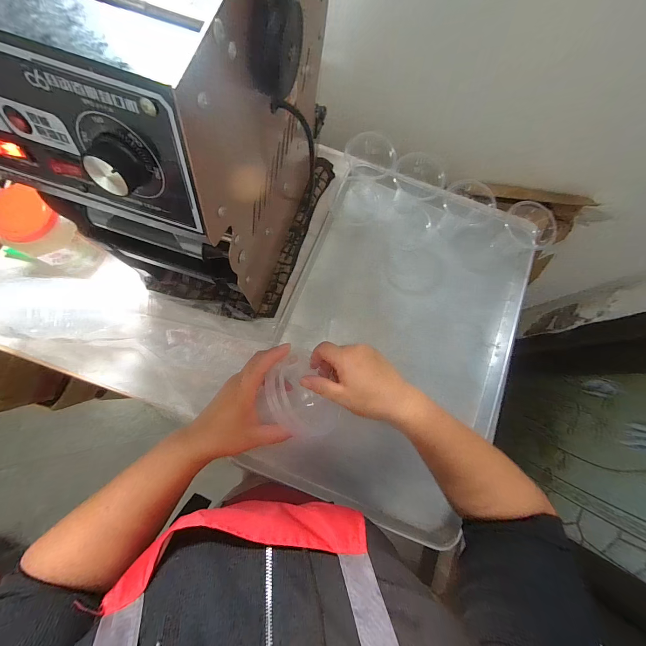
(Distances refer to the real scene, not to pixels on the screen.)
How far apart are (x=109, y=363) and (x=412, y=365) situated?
537 mm

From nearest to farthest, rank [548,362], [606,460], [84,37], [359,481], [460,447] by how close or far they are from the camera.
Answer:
[84,37] → [460,447] → [359,481] → [606,460] → [548,362]

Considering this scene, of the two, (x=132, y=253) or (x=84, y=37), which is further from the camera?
(x=132, y=253)

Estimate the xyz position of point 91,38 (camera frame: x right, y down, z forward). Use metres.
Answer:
(-0.122, -0.149, 0.152)

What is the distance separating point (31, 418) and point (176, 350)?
1.382 m

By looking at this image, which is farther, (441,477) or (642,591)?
(642,591)

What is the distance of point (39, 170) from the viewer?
0.729 feet

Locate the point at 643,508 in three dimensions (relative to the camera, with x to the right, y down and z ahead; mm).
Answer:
(724, 419, 651)

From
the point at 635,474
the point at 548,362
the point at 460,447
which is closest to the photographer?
the point at 460,447

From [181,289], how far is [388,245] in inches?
15.82

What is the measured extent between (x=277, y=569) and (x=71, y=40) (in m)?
0.363

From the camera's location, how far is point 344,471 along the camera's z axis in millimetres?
506

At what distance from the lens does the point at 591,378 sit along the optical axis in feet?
2.794

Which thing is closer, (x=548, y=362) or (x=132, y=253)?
(x=132, y=253)

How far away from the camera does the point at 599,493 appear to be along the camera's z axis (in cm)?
76.2

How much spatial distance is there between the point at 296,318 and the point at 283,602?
386 millimetres

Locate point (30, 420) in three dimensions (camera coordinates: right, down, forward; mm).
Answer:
(-1257, 420, 1238)

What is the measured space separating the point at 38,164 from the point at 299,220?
1.243ft

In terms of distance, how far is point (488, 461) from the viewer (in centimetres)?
30.6

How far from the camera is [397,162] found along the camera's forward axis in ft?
1.687

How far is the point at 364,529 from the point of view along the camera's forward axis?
26.5 cm

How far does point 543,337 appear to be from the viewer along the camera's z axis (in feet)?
3.386

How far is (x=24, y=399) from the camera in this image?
2.249ft
